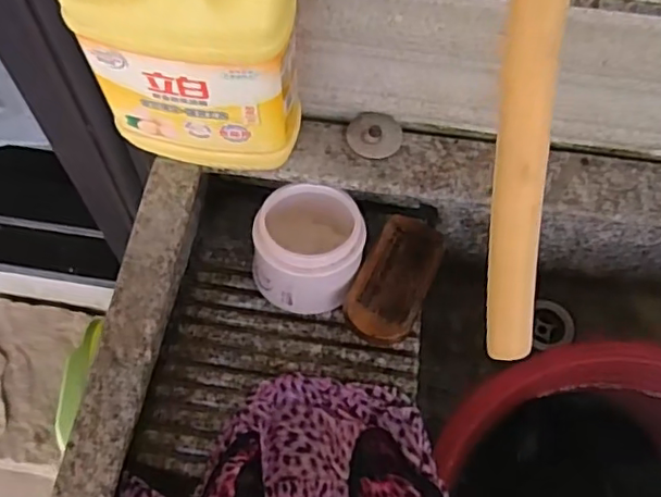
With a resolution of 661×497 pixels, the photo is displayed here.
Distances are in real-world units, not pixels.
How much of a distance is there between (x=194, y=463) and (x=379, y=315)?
0.624 feet

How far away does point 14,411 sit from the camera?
3.528ft

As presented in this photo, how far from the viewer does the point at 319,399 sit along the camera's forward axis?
0.534m

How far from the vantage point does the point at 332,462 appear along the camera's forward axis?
0.506 metres

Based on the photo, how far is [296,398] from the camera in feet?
1.749

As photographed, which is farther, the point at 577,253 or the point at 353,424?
the point at 577,253

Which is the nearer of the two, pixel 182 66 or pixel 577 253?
pixel 182 66

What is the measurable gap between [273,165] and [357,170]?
0.243ft

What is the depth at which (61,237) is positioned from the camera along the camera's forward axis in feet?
3.515

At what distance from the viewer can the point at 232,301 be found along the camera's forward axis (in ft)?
1.940

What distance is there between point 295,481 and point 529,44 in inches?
14.41

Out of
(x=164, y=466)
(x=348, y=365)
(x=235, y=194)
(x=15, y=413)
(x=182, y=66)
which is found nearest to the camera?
(x=182, y=66)

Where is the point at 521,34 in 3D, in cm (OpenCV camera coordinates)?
(7.3, -8.3, 25.4)

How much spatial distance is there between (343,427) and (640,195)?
309 millimetres

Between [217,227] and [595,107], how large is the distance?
351 mm

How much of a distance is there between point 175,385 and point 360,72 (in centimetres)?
29.7

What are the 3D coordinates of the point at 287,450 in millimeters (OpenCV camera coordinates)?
(-34, 158, 510)

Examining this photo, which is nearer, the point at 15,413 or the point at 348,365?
the point at 348,365

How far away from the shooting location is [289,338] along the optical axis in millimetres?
571

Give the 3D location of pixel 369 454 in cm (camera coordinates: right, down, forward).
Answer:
(3.0, 15.9, 50.8)

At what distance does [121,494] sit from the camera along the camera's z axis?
479 mm

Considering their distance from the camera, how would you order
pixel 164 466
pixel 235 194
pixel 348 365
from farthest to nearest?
pixel 235 194
pixel 348 365
pixel 164 466

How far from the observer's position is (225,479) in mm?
473
